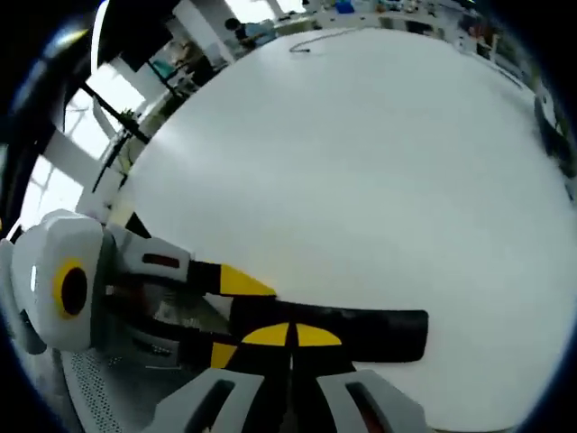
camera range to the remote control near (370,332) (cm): 10
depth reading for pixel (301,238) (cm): 17
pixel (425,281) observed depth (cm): 12
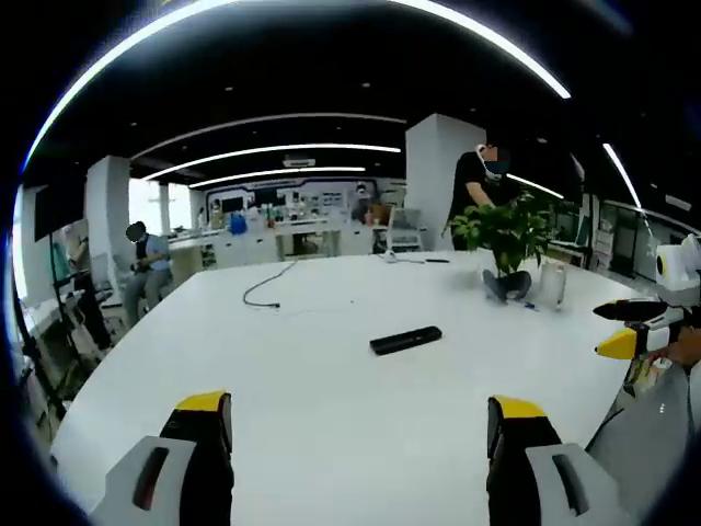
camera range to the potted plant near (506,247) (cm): 63
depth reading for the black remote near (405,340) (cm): 43
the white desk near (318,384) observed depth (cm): 33
